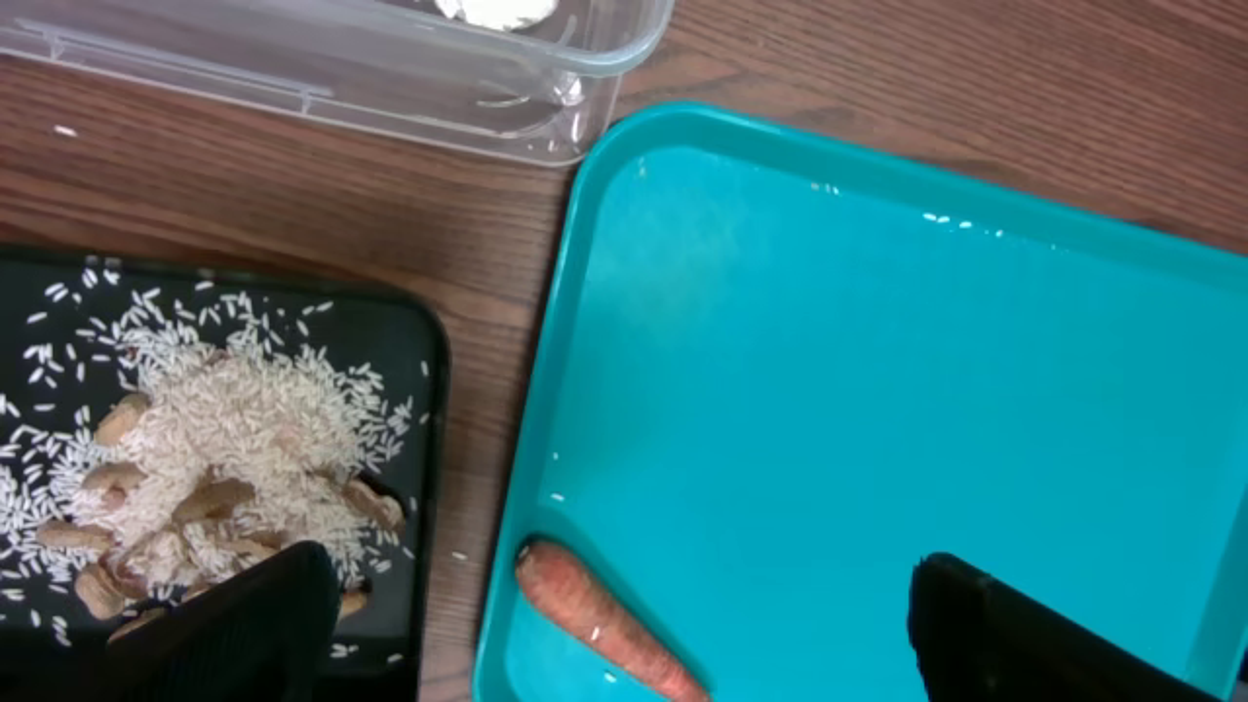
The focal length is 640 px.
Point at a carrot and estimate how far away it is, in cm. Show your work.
Location: (566, 593)
Edge pixels: (590, 649), (626, 613)
Apparent size = √((626 - 590)² + (649 - 613)²) = 51 px
Physical size ≈ 2.1 cm
Depth = focal length · physical size / apparent size = 640 · 2.1 / 51 = 26.4 cm
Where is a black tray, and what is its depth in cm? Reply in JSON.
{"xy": [379, 330], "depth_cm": 25.9}
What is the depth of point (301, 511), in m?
0.26
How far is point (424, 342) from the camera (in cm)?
26.3
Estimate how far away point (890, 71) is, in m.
0.29
